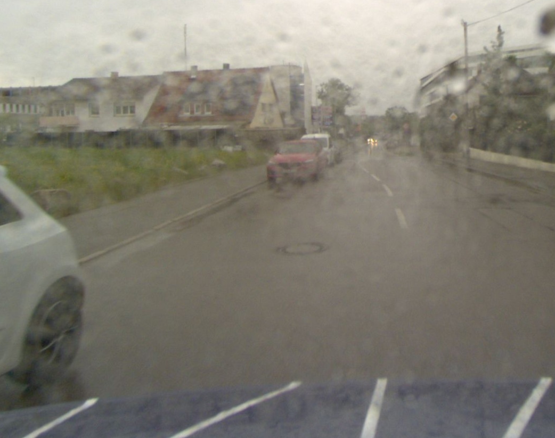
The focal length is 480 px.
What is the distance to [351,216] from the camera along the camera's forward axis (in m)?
10.0

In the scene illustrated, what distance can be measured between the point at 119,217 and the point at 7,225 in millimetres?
7983

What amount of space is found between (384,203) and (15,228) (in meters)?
8.87

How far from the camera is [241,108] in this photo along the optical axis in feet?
162

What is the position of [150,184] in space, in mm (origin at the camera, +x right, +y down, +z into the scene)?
(-3659, -1138, 15980)

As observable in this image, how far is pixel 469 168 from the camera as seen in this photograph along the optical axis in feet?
70.9

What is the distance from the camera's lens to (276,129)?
4403 centimetres

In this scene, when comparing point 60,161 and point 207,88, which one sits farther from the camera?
point 207,88

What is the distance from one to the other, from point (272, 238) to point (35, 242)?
495cm

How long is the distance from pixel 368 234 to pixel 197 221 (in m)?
4.10

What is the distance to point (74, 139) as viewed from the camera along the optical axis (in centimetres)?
5211

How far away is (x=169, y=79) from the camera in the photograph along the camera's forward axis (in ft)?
180

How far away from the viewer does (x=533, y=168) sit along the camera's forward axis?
17543mm

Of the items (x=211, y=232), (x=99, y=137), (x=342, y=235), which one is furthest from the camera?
(x=99, y=137)

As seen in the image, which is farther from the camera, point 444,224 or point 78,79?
point 78,79

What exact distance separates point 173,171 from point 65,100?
4385 cm

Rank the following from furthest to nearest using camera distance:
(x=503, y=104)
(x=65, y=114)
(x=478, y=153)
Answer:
(x=65, y=114)
(x=503, y=104)
(x=478, y=153)

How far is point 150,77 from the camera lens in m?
56.2

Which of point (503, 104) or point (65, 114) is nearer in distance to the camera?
point (503, 104)

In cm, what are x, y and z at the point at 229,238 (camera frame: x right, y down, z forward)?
(-73, 29, 884)

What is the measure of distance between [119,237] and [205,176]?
36.0 feet

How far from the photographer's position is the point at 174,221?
424 inches

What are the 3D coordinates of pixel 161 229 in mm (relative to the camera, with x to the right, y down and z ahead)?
(-2052, 131, 10002)
